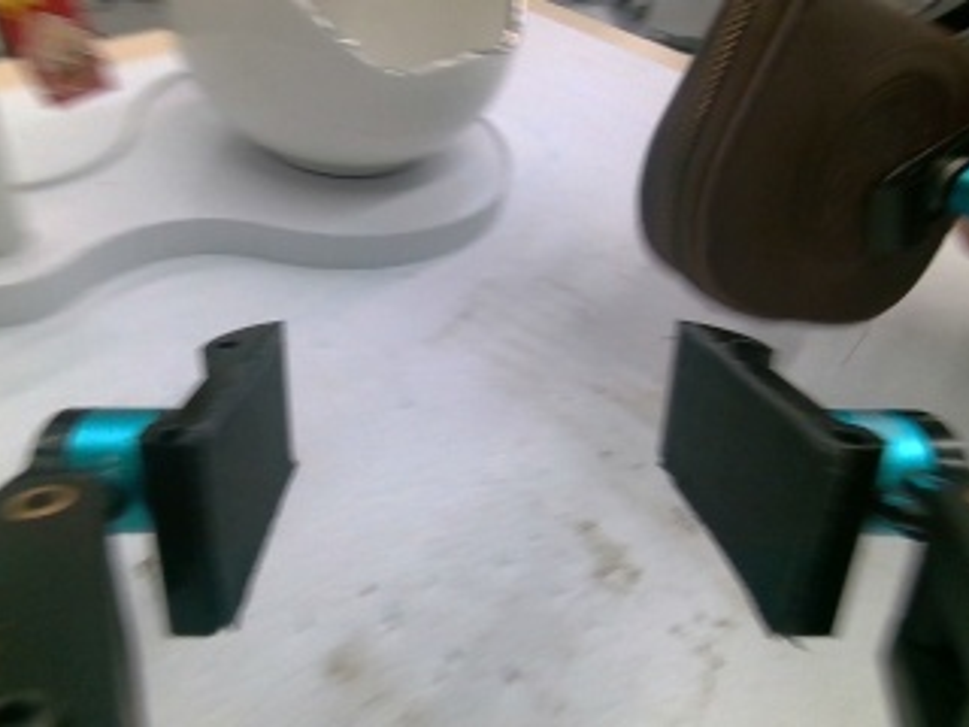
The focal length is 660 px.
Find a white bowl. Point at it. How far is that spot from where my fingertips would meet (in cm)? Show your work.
Where the fingertips would meet: at (477, 407), depth ≈ 11.4 cm
White bowl: at (346, 77), depth ≈ 21.6 cm
Forward = object depth - fingertip depth = 21.6 - 11.4 = 10.2 cm
Right of the fingertips ≈ -3.4 cm
Down from the fingertips ≈ -10.2 cm
Total distance = √(forward² + right² + down²) = √(10.2² + (-3.4)² + (-10.2)²) = 14.8 cm
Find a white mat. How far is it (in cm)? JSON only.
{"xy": [461, 604], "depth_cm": 16.3}
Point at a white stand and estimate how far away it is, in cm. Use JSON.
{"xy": [234, 213], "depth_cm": 24.1}
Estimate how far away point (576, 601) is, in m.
0.17
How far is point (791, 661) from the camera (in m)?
0.17
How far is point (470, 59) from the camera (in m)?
0.23
